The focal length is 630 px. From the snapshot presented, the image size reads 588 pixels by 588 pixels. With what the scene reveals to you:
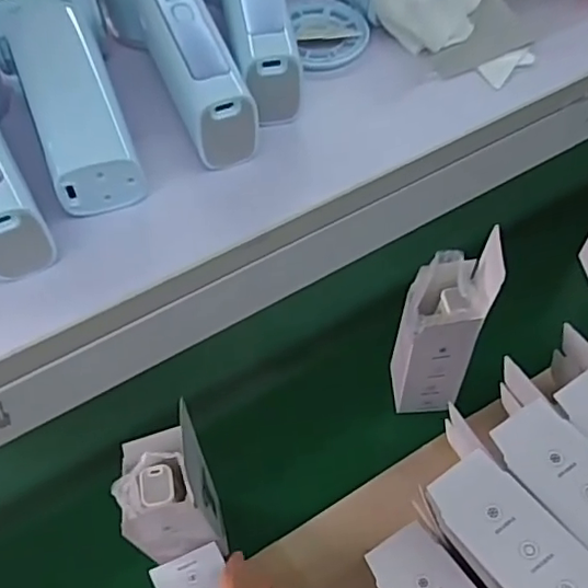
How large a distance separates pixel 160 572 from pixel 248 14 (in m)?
0.481

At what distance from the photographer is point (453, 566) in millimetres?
506

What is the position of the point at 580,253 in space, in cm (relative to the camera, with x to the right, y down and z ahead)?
(39.9, -4.8, 88.5)

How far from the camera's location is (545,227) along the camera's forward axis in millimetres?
853

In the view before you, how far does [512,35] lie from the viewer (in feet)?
1.305

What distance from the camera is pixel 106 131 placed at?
1.053 feet

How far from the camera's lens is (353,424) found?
84.8 cm

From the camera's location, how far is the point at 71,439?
0.939 metres

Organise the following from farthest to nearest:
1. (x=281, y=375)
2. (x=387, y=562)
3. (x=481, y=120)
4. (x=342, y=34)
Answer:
(x=281, y=375)
(x=387, y=562)
(x=342, y=34)
(x=481, y=120)

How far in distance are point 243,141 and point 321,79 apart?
0.082 meters

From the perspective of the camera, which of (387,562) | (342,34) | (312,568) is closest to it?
(342,34)

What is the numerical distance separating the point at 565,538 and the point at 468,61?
0.338m

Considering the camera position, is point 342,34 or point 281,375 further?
point 281,375

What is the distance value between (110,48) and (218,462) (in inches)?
24.21

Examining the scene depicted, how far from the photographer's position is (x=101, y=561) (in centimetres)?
93.6

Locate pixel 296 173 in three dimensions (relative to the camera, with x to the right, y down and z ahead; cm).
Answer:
(0.2, -5.8, 35.2)

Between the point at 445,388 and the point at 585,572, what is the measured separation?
1.030 feet

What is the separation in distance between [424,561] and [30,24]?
46.4cm

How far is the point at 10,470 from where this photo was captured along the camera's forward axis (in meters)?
0.894

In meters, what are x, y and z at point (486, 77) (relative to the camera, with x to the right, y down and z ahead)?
(0.109, -0.114, 0.383)

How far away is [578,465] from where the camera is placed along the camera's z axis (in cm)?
49.1

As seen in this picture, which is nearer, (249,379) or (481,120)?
(481,120)
